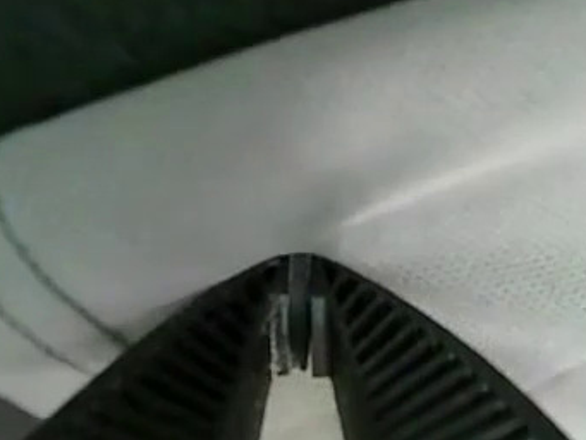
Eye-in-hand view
- How far does the camera sit from point 164,16? No need to be exact.
- approximately 11 cm
- How far does the camera sit from point 337,277? No need to be exact.
- approximately 12 cm
- How far does the camera sit from point 195,38? No need to be exact.
- approximately 11 cm
- How far does the camera sit from point 349,272? No need to be exact.
- approximately 12 cm
- How far does the camera sit from point 55,315? No need to be exact.
- approximately 12 cm
- How far does the camera sit from point 81,67? No need to be exact.
- approximately 11 cm
- How far does point 191,6 lie from the point of view of this shot? No need to be exact.
- approximately 11 cm
